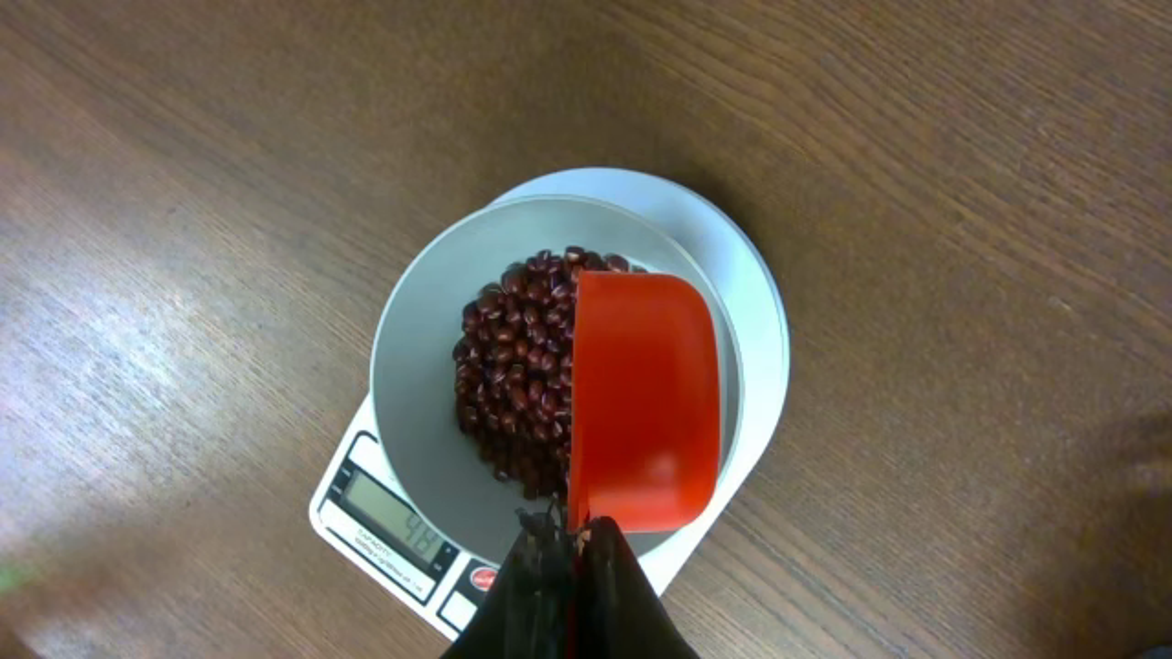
- How far is the scale from me, looking through this camera? A rough figure will do.
- 27 centimetres
- The orange scoop: how wide? A rough figure will do.
- 3 centimetres
- Measure longest side of the orange scoop. A rough figure will do.
- 5 centimetres
- What's nearer the camera in this picture, the bowl at (466, 504) or the orange scoop?
- The orange scoop
